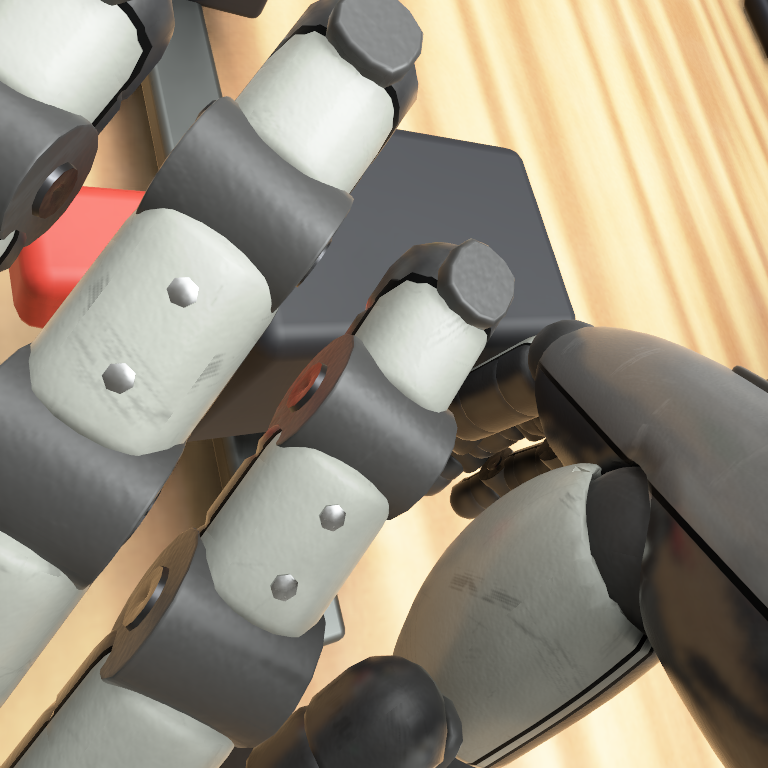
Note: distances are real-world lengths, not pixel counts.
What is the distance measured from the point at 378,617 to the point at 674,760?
15.0 cm

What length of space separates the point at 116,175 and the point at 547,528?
209mm

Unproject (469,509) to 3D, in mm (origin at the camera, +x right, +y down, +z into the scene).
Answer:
(23, 34, 185)

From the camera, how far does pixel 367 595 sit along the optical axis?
22.9 centimetres

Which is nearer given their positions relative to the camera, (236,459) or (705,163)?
(236,459)

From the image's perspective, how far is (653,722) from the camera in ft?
0.91

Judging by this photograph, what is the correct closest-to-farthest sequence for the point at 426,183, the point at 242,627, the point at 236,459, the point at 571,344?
1. the point at 242,627
2. the point at 571,344
3. the point at 426,183
4. the point at 236,459

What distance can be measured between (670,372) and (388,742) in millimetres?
54

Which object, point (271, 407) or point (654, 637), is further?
point (271, 407)

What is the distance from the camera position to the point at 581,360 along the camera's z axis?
0.10 metres

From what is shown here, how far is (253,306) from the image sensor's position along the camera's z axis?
1.98 inches

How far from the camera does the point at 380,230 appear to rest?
5.02 inches

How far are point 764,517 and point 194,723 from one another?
0.167ft

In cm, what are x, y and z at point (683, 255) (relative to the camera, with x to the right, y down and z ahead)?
(18.4, -7.9, 41.9)

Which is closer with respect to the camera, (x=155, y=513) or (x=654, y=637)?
(x=654, y=637)

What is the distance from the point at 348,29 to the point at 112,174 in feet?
0.68

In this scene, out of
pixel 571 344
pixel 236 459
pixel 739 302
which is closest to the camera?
pixel 571 344

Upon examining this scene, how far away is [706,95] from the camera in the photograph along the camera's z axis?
0.52m

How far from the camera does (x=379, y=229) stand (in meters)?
0.13

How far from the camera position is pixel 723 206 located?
0.47 meters

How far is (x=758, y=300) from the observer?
452mm

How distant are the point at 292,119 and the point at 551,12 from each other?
453 millimetres

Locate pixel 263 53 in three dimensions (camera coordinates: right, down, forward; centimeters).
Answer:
(-5.1, -13.9, 28.6)
